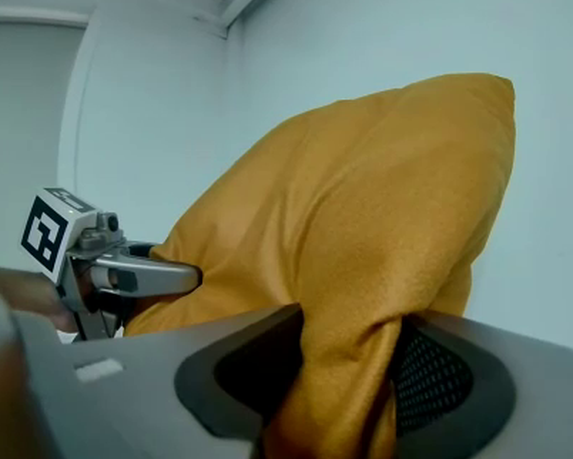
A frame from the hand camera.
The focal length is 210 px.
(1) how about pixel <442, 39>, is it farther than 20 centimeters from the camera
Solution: Yes.
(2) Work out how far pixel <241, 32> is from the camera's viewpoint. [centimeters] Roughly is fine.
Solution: 124 centimeters.
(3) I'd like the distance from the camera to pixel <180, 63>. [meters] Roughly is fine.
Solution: 1.14 meters.
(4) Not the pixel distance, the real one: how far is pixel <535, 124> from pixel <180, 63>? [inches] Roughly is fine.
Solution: 70 inches.
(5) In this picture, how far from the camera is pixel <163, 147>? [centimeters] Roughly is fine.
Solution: 115 centimeters.
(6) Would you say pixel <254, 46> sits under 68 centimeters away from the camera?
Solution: No.
